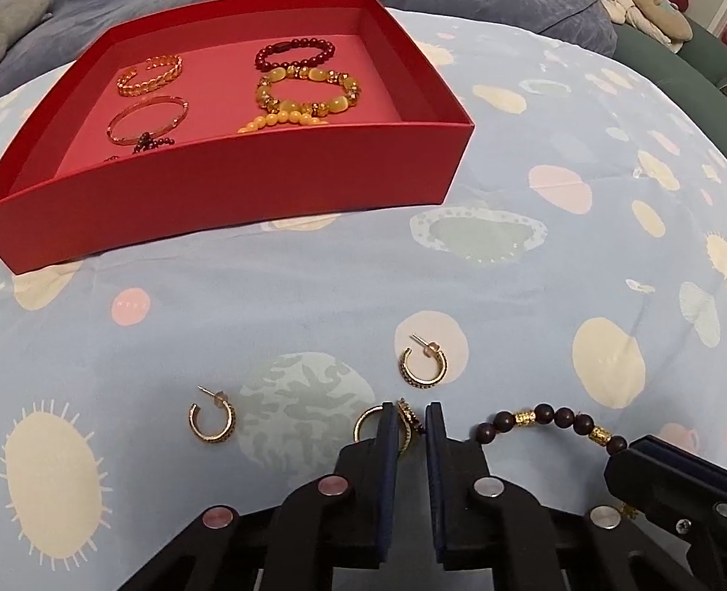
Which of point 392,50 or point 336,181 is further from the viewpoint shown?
point 392,50

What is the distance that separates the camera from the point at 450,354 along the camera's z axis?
143 mm

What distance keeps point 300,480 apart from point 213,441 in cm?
3.3

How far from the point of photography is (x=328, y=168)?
0.148 meters

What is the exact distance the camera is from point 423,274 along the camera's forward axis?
16.1 cm

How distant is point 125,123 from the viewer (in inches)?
8.14

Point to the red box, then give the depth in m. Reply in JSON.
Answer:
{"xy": [263, 173], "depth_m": 0.143}

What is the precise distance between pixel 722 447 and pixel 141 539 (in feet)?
0.906

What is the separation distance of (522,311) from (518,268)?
0.93 inches

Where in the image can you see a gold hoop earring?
[403,429]

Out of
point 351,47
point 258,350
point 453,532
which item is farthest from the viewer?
point 351,47

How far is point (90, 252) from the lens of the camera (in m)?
0.148

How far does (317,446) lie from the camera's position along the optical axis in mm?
121

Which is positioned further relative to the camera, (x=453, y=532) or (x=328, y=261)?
(x=328, y=261)

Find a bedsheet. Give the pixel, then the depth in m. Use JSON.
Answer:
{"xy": [287, 297], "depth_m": 0.149}

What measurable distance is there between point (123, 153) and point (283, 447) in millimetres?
200

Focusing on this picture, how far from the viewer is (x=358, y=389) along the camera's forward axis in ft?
0.435

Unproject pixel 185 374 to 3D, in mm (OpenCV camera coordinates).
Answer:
(-68, 28, 129)

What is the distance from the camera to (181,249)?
0.156 m

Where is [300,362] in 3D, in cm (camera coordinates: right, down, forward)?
(-2.4, 2.4, 13.6)
